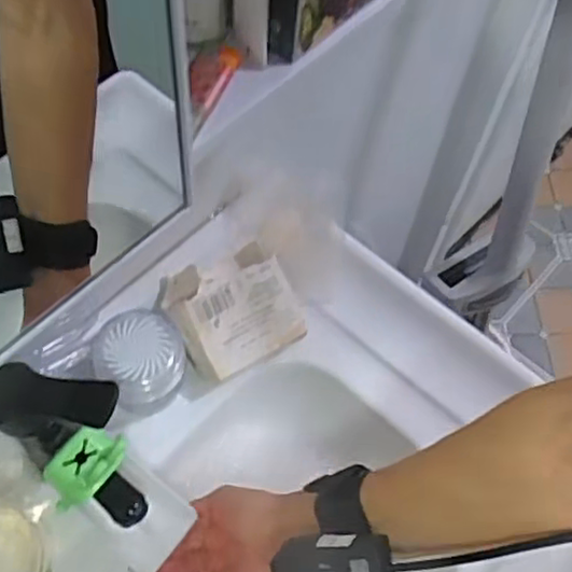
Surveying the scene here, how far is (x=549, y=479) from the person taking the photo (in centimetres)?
37.1

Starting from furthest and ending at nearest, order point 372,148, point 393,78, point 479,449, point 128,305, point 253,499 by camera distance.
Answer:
point 372,148, point 393,78, point 128,305, point 253,499, point 479,449

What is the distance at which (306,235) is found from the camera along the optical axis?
2.109 ft

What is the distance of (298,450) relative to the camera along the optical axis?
0.625m

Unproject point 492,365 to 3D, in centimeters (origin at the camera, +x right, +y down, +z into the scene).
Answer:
(16.2, 6.3, 58.7)

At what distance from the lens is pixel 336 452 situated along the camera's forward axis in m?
0.627

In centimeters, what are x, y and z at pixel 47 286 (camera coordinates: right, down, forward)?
(-18.7, 0.0, 56.0)

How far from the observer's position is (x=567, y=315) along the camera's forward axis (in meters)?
1.519

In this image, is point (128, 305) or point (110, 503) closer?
point (110, 503)

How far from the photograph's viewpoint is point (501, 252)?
3.011 ft

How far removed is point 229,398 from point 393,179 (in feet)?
2.164

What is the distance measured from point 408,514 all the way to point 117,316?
266 mm

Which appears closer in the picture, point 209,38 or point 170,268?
point 209,38

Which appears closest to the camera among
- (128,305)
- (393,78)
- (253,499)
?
(253,499)

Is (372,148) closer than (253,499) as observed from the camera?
No

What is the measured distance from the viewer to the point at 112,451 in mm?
463

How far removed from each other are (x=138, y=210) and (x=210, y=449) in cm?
24.1

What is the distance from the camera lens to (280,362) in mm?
611

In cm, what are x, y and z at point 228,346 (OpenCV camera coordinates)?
(-4.5, 4.8, 57.1)

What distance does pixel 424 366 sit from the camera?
0.599 metres

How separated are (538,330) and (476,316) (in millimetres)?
594

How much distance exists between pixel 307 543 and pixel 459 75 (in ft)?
2.430

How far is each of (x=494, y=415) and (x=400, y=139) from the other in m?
0.742
